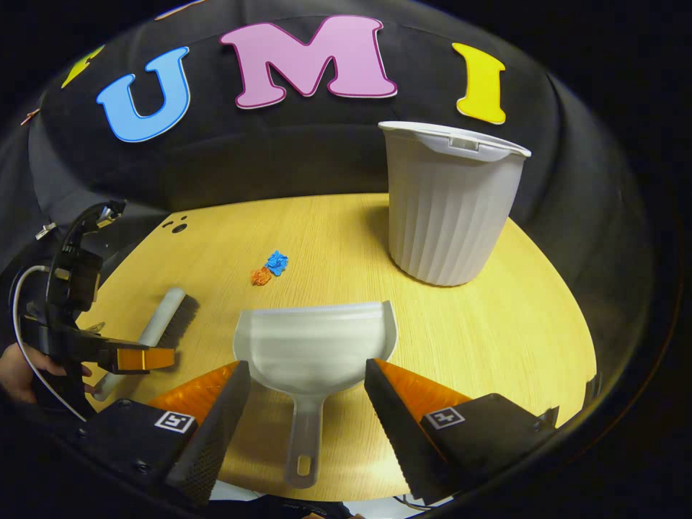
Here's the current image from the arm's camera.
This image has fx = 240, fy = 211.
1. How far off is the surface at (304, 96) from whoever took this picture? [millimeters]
384 millimeters
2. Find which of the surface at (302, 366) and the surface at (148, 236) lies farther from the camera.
the surface at (148, 236)
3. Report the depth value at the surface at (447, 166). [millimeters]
210 millimeters
